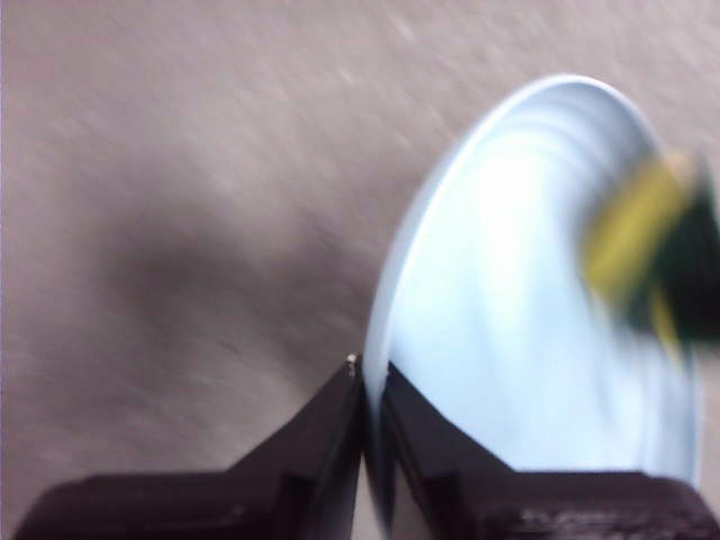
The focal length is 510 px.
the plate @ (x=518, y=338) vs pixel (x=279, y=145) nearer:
The plate @ (x=518, y=338).
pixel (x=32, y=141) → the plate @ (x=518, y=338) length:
30 centimetres.
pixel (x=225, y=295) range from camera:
29 centimetres.
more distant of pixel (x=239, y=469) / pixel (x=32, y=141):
Pixel (x=32, y=141).
